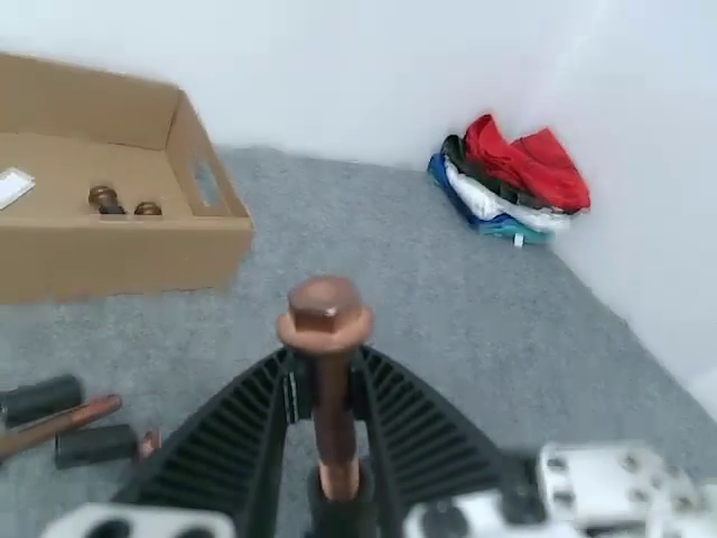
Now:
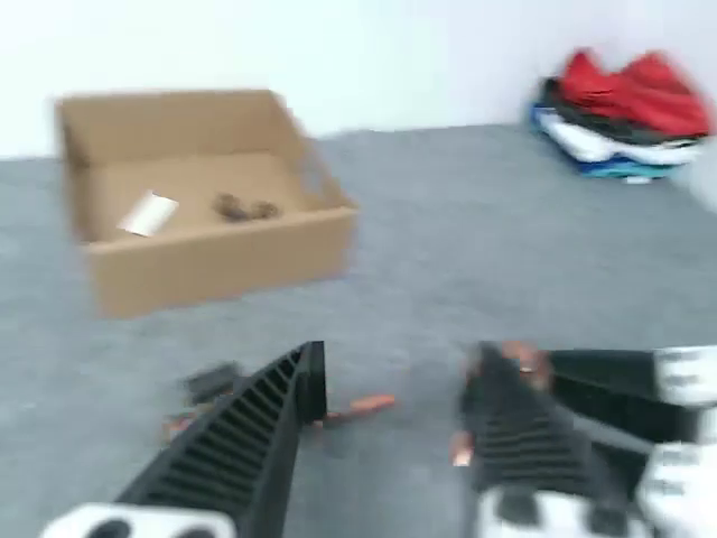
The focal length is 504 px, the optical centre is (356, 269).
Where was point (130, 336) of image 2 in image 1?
out of view
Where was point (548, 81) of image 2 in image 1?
[453, 138]
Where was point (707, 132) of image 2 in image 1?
[581, 207]
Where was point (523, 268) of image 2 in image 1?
[412, 309]
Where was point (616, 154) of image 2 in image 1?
[504, 214]
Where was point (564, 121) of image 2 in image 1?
[462, 177]
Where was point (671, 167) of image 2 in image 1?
[550, 235]
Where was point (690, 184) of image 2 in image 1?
[562, 253]
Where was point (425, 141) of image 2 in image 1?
[331, 171]
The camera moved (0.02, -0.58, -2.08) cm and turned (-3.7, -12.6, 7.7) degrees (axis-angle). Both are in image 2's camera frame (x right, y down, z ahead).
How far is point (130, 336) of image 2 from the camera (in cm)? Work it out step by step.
Same point in image 1: out of view, so can't triangulate
Depth by eye ≈ 34.6 cm
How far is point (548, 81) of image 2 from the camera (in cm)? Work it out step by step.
Same point in image 1: (453, 138)
Lens distortion: small
Without the rotation = (453, 138) rotated by (3.7, 12.6, -7.7) degrees = (555, 72)
Shift in y = 72 - 81 = -9 px, too small to triangulate
Depth by eye ≈ 67.2 cm
